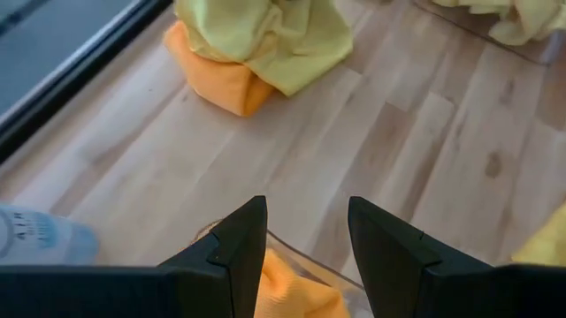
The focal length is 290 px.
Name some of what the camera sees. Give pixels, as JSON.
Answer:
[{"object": "water bottle", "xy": [35, 239]}]

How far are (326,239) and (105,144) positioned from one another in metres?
0.266

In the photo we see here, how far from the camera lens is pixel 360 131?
351mm

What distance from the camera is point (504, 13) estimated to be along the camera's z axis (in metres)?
0.393

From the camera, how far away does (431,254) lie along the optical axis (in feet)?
0.206

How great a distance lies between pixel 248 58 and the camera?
12.34 inches

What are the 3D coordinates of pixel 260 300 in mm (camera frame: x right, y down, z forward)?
(-18, 101, 207)

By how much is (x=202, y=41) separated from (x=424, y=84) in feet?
0.943

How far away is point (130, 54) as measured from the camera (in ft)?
1.186

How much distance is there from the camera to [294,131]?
1.127ft

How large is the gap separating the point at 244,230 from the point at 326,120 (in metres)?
0.292

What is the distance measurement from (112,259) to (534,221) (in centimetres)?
46.2

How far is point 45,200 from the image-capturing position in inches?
11.54

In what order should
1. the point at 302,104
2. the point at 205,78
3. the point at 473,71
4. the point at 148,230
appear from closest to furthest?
the point at 148,230 < the point at 205,78 < the point at 302,104 < the point at 473,71

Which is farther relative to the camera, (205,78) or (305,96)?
(305,96)

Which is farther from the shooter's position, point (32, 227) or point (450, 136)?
point (450, 136)

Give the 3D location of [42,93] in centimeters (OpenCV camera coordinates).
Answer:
(-27.5, -7.8, 32.1)

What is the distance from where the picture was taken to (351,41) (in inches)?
15.21
